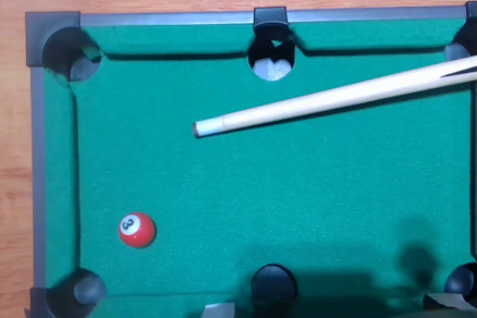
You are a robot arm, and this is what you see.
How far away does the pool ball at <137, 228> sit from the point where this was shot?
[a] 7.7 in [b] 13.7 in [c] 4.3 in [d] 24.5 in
[b] 13.7 in
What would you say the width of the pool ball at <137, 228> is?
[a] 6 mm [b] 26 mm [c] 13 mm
[b] 26 mm
